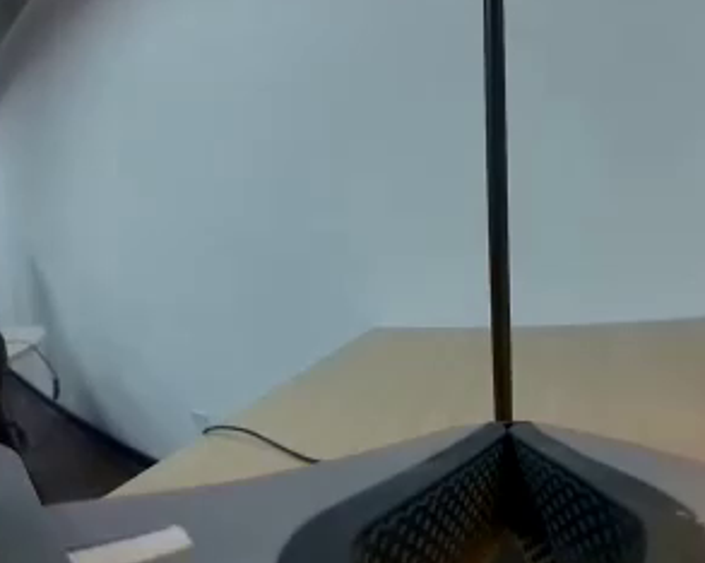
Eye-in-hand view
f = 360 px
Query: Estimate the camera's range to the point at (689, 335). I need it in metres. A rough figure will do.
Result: 0.43 m
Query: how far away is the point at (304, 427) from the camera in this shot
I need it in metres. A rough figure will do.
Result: 0.47 m
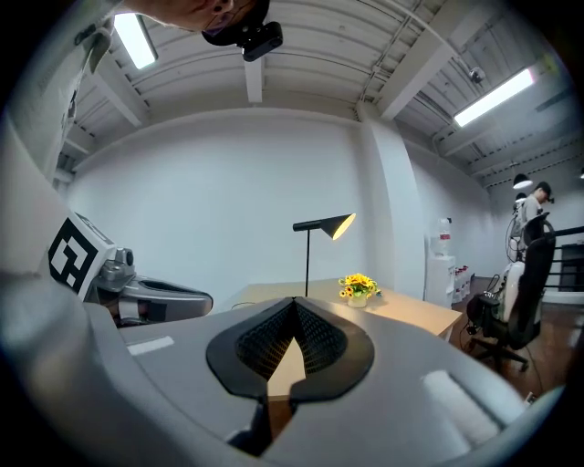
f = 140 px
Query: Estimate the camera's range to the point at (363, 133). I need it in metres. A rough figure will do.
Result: 1.40 m
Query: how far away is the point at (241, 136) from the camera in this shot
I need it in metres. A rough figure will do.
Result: 1.25 m
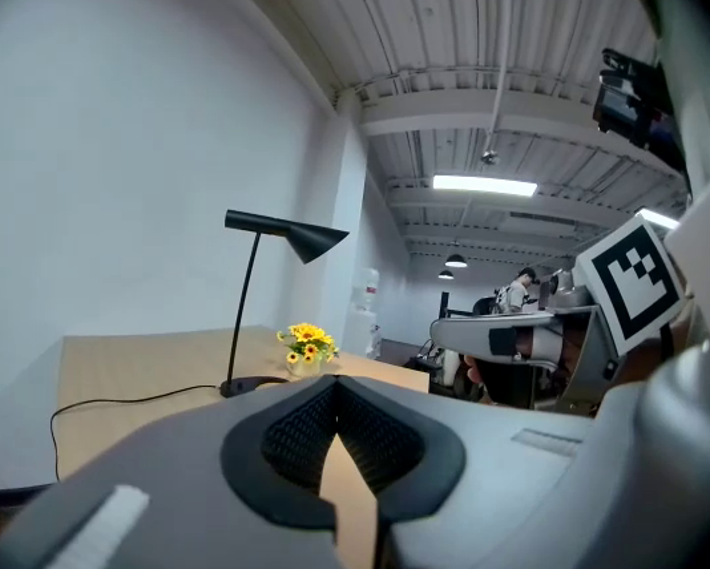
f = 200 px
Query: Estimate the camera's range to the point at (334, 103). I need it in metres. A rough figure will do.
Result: 1.48 m
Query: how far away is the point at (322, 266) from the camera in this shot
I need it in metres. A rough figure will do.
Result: 1.39 m
